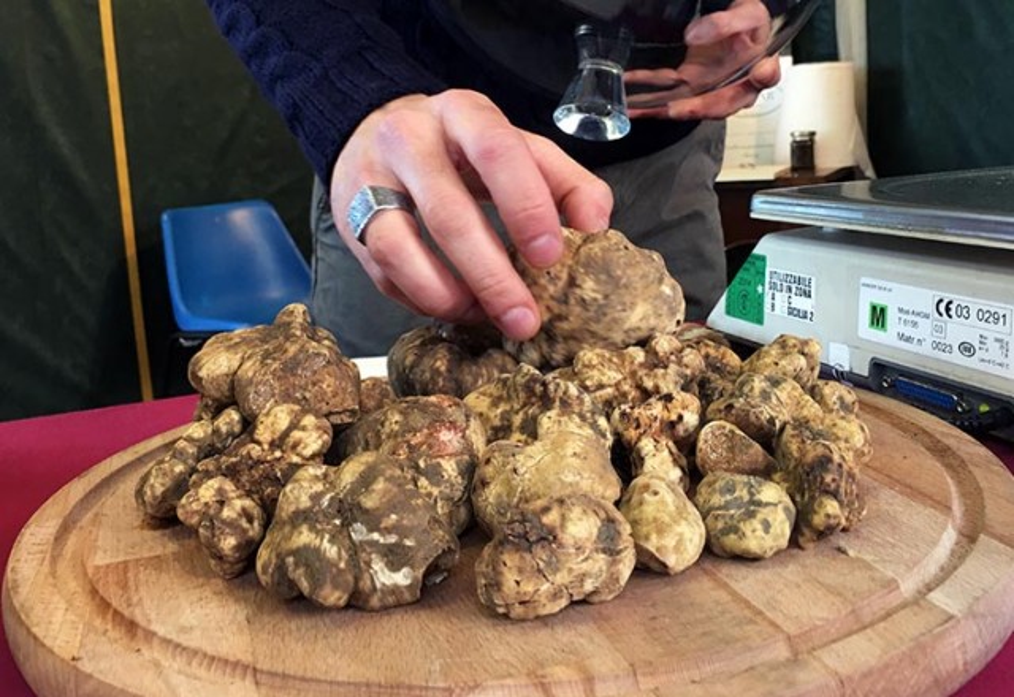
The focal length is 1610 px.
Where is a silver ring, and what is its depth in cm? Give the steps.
Position in the image: (374, 205)
Opposite edges: (347, 219), (403, 192)
Span in the image = sqrt((403 - 347)**2 + (219 - 192)**2) = 62 px
Real span ~ 2.4 cm
Distance from the camera = focal length * real span / span in the image = 1610 * 2.4 / 62 = 62.3 cm
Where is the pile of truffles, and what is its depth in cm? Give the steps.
Position in the image: (510, 452)
Opposite edges: (143, 477), (865, 426)
Span in the image = sqrt((865 - 143)**2 + (477 - 426)**2) = 724 px
Real span ~ 25.7 cm
Distance from the camera = focal length * real span / span in the image = 1610 * 25.7 / 724 = 57.2 cm
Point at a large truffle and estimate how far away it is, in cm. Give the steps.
Position in the image: (355, 536)
Opposite edges: (262, 544), (452, 531)
Span in the image = sqrt((452 - 262)**2 + (544 - 531)**2) = 190 px
Real span ~ 6.2 cm
Distance from the camera = focal length * real span / span in the image = 1610 * 6.2 / 190 = 52.5 cm
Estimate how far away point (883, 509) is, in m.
0.58
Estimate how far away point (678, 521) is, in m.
0.53
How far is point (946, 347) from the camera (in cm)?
68.1
